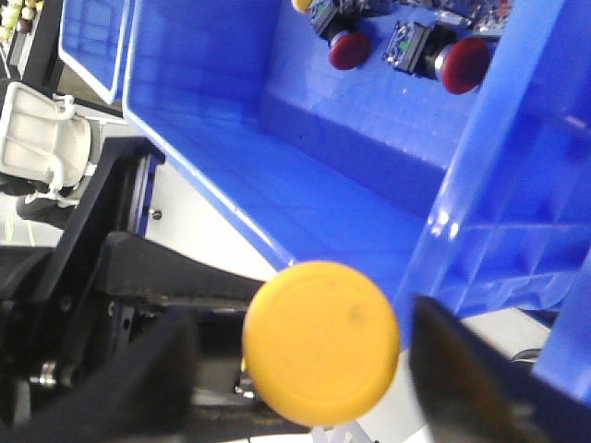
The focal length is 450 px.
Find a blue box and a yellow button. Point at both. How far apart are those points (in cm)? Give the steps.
Blue box: pixel (454, 197), depth ≈ 15.8 cm
Yellow button: pixel (320, 341), depth ≈ 9.8 cm
Difference in the image plane ≈ 5.9 cm
Depth difference = 15.8 - 9.8 = 6.0 cm
Straight-line distance = √(difference in the image plane² + depth difference²) = √(5.9² + 6.0²) = 8.4 cm
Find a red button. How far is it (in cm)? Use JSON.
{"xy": [466, 62], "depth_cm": 30.9}
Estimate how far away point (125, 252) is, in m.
0.154
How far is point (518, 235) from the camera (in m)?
0.193
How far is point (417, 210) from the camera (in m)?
0.378
